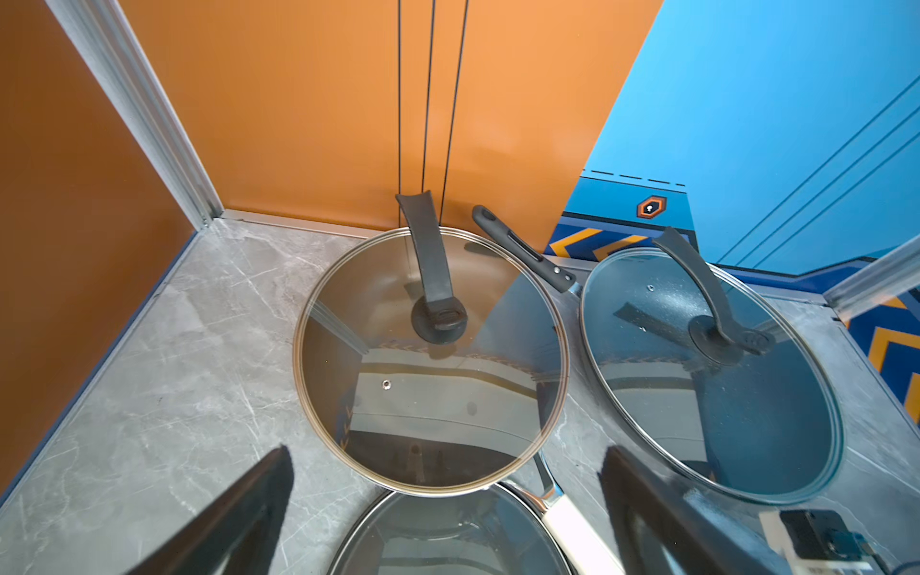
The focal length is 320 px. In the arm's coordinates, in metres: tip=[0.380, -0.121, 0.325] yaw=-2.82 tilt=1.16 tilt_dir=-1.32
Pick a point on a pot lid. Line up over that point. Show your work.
Pot lid: pixel (477, 534)
Going straight down, the gripper lands at: (406, 533)
Error right in the image: about 0.074 m
Error up in the image: about 0.000 m
Image right, in the arm's axes = (cos(yaw), sin(yaw)) = (cos(-2.82), sin(-2.82)) = (-0.949, -0.316)
Image up, in the arm's axes = (-sin(yaw), cos(yaw)) = (0.316, -0.949)
Move = error right * image right + error up * image up = 0.074 * (-0.949, -0.316) + 0.000 * (0.316, -0.949) = (-0.070, -0.023) m
Target = tip + move = (0.380, -0.121) + (-0.070, -0.023) = (0.310, -0.144) m
Distance to move = sqrt((-0.070)^2 + (-0.023)^2) = 0.074 m
Lined up before moving (within 0.02 m)? 0.074 >= 0.02, so no
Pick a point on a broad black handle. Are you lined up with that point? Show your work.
Broad black handle: pixel (487, 220)
Going straight down, the gripper lands at: (406, 533)
Error right in the image: about 0.078 m
Error up in the image: about 0.320 m
Image right, in the arm's axes = (cos(yaw), sin(yaw)) = (cos(-2.82), sin(-2.82)) = (-0.949, -0.316)
Image up, in the arm's axes = (-sin(yaw), cos(yaw)) = (0.316, -0.949)
Move = error right * image right + error up * image up = 0.078 * (-0.949, -0.316) + 0.320 * (0.316, -0.949) = (0.027, -0.328) m
Target = tip + move = (0.380, -0.121) + (0.027, -0.328) = (0.407, -0.449) m
Distance to move = sqrt(0.027^2 + (-0.328)^2) = 0.329 m
Lined up (within 0.02 m)? 0.329 >= 0.02, so no
